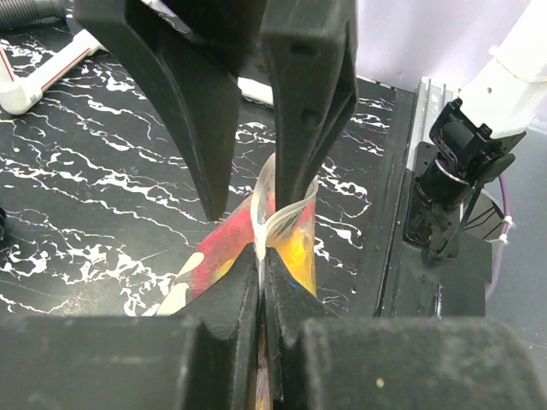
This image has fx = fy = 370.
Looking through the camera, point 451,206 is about 19 in away.
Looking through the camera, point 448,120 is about 17 in away.
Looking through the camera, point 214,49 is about 6 in away.
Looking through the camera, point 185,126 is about 6 in away.
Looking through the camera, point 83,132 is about 19 in away.
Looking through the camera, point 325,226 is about 18 in away.
